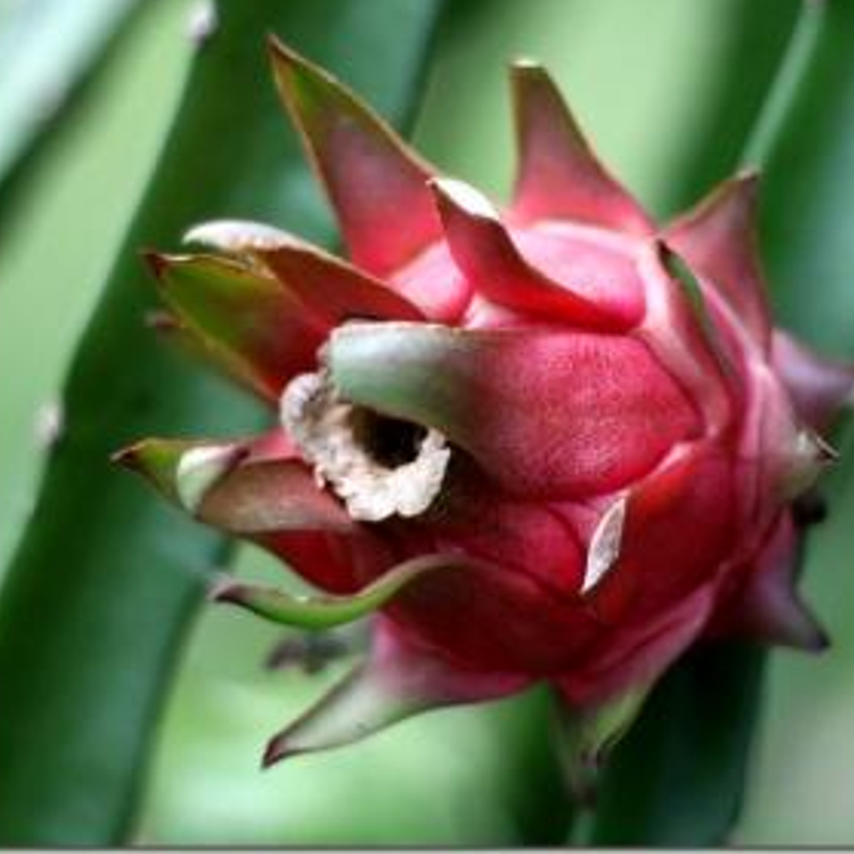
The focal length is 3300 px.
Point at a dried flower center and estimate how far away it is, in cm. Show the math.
Pixel: (362, 451)
Edge pixels: (280, 399), (433, 497)
Apparent size = √((433 - 280)² + (497 - 399)²) = 182 px
Real size ≈ 2.9 cm
Distance = focal length × real size / apparent size = 3300 × 2.9 / 182 = 52.6 cm
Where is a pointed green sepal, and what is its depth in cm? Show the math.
Pixel: (359, 166)
Edge pixels: (273, 38), (414, 255)
Apparent size = √((414 - 273)² + (255 - 38)²) = 259 px
Real size ≈ 4.4 cm
Distance = focal length × real size / apparent size = 3300 × 4.4 / 259 = 56.1 cm
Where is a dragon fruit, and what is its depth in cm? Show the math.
Pixel: (497, 423)
Edge pixels: (148, 258), (821, 632)
Apparent size = √((821 - 148)² + (632 - 258)²) = 770 px
Real size ≈ 12.8 cm
Distance = focal length × real size / apparent size = 3300 × 12.8 / 770 = 54.9 cm
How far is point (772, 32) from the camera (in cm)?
69.0
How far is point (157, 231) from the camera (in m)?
0.634
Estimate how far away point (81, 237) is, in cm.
68.4
